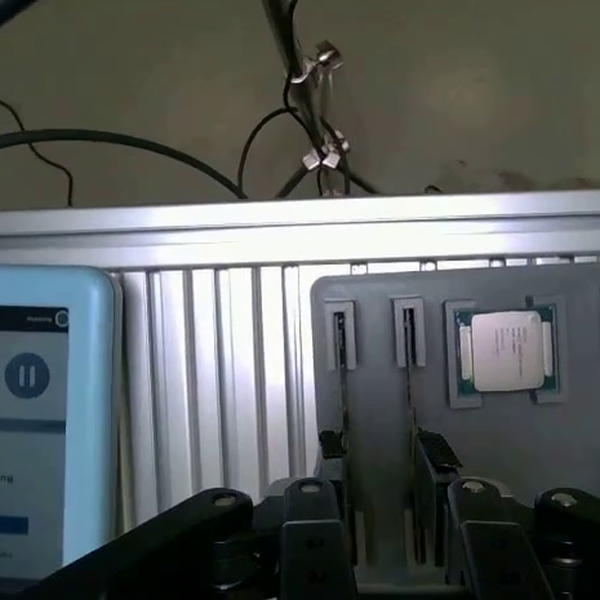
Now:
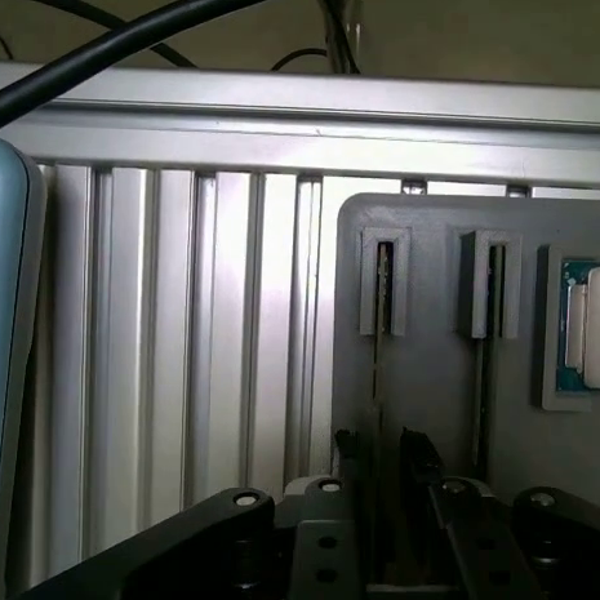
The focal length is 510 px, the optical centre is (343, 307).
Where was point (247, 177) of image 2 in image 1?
[248, 270]
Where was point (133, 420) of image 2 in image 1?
[185, 436]
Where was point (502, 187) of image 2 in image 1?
[416, 263]
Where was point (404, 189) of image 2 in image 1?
[353, 268]
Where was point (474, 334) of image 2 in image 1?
[399, 365]
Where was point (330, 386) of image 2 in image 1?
[314, 403]
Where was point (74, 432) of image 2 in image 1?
[146, 448]
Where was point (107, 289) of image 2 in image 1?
[162, 351]
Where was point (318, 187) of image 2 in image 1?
[295, 272]
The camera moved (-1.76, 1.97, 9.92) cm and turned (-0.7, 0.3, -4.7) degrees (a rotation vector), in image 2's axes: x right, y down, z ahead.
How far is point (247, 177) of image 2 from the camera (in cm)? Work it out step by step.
Same point in image 1: (248, 270)
Lens distortion: small
Without the rotation = (248, 270) rotated by (0.7, -0.3, 4.7) degrees = (249, 256)
Parallax in y = 256 - 177 = 79 px
Pixels from centre = 256 - 307 = -51 px
Depth = (focal length * move down - pixels from centre * move ahead) / parallax = (510 * 1.97 - (-51) * 9.92) / 79 = (1004.7 - (-505.92)) / 79 = 1510.62 / 79 = 19.1 cm
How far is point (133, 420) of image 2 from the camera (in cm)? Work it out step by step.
Same point in image 1: (185, 436)
Lens distortion: small
Without the rotation = (185, 436) rotated by (0.7, -0.3, 4.7) degrees = (173, 416)
Parallax in x = 173 - 133 = 40 px
Pixels from centre = 173 - 343 = -170 px
Depth = (focal length * move right - pixels from centre * move ahead) / parallax = (510 * (-1.76) - (-170) * 9.92) / 40 = (-897.6 - (-1686.4)) / 40 = 788.8 / 40 = 19.7 cm
